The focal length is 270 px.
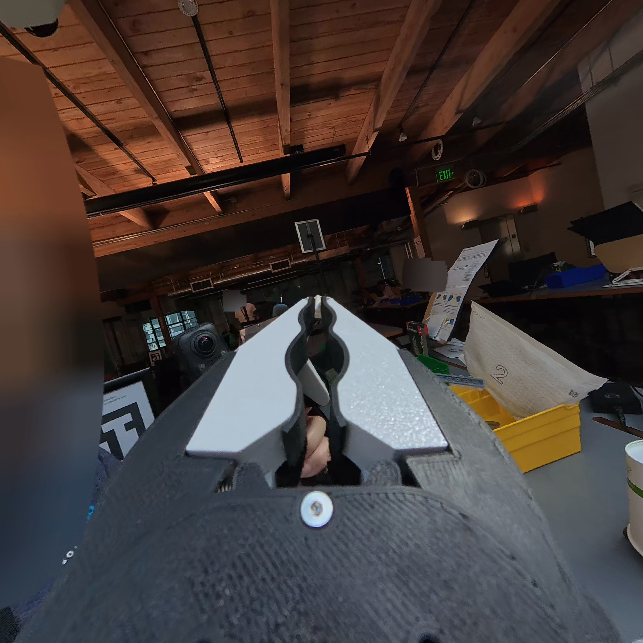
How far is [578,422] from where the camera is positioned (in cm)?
47.4

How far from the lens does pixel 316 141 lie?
400.5 centimetres

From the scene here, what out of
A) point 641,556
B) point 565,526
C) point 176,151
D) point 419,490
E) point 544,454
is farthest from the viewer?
point 176,151

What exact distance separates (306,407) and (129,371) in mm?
6000

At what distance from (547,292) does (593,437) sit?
6.181 ft

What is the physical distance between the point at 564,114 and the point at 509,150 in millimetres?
1037

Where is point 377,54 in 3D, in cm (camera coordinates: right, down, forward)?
(57.9, -277.3, 280.1)

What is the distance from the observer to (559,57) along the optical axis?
3474 mm

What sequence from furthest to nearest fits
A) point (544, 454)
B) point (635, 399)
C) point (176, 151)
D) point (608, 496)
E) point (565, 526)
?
point (176, 151)
point (635, 399)
point (544, 454)
point (608, 496)
point (565, 526)

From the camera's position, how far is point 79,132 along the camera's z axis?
2.749m

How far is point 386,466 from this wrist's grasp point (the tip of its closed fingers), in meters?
0.105

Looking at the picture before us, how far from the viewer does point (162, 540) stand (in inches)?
1.82

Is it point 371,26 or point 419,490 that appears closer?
point 419,490

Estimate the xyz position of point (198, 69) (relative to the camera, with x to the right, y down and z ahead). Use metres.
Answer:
(-1.119, -2.282, 2.446)

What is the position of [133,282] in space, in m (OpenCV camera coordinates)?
(-3.426, -0.716, 4.906)

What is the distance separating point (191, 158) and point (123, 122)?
72.1 cm

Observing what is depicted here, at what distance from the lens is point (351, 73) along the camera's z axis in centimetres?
294.3

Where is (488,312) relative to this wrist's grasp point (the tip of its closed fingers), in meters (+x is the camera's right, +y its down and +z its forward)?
(0.361, -0.006, 0.429)

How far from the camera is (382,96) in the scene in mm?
3201

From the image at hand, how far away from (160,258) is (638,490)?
581.5 cm

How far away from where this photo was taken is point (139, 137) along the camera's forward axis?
3.011 m

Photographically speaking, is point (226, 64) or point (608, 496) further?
point (226, 64)

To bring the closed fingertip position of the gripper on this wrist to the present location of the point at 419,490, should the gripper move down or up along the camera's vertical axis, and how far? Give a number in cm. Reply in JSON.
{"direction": "down", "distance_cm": 4.8}

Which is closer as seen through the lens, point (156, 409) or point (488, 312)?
point (488, 312)

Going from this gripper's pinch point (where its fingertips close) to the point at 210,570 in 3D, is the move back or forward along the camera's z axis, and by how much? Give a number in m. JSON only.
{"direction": "back", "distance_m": 0.110}

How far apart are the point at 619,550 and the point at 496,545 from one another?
0.490 meters

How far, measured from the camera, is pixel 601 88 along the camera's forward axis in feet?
11.563
